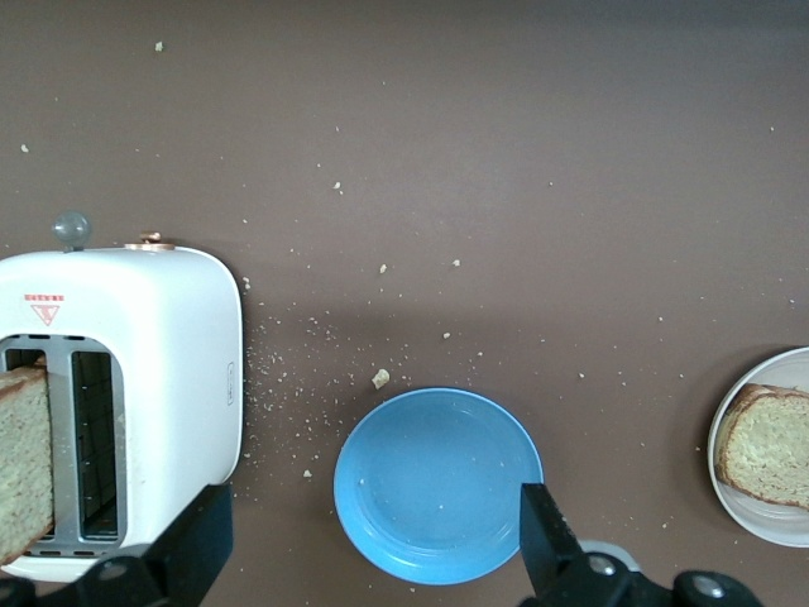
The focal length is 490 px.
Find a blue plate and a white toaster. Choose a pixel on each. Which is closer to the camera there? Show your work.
Blue plate: at (431, 487), depth: about 47.9 cm
White toaster: at (153, 367), depth: about 31.1 cm
Compare the depths: 31.1 < 47.9
Closer to the camera: white toaster
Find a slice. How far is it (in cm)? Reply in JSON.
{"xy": [770, 441], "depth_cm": 45.2}
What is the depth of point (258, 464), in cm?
48.2
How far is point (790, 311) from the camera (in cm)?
46.0
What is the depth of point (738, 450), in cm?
45.0
